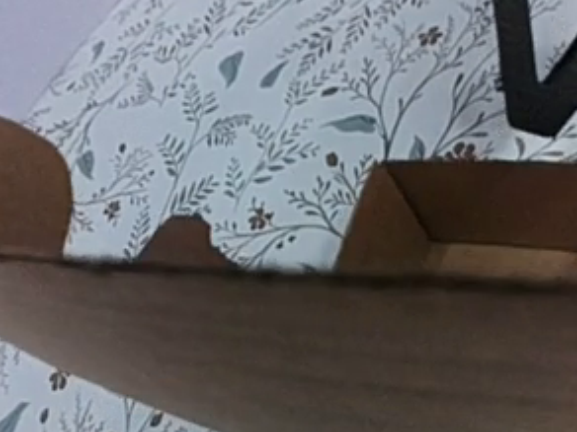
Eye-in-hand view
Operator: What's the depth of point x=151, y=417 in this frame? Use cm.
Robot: 31.0 cm.
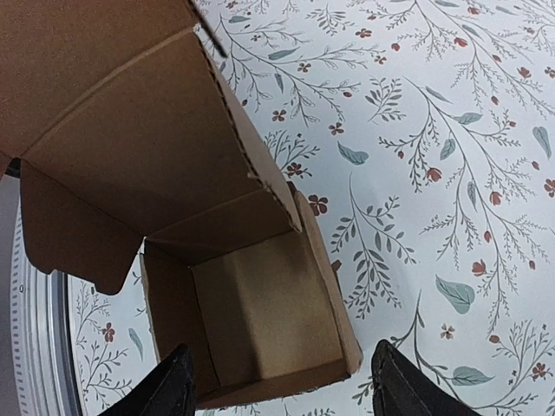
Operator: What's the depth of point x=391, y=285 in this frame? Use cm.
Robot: 18.7 cm.
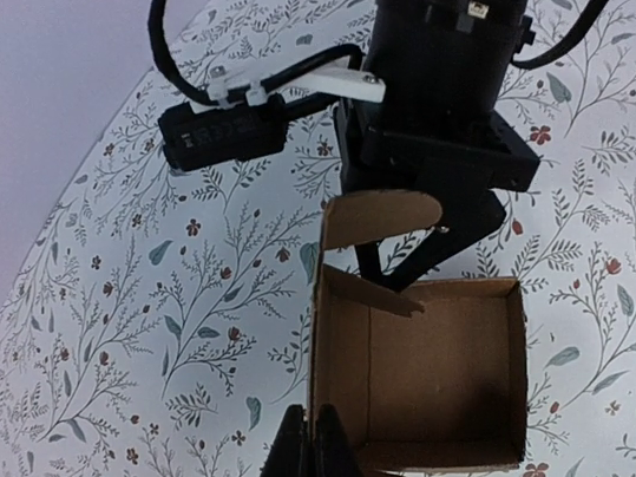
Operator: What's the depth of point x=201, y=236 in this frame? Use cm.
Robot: 36.2 cm.
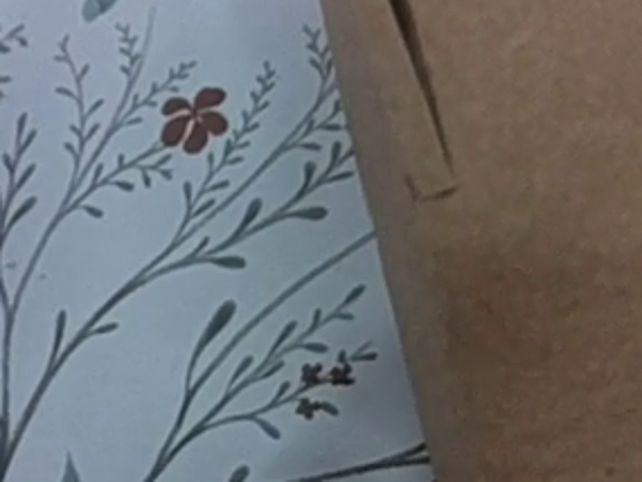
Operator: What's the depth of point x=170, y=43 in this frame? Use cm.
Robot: 15.4 cm.
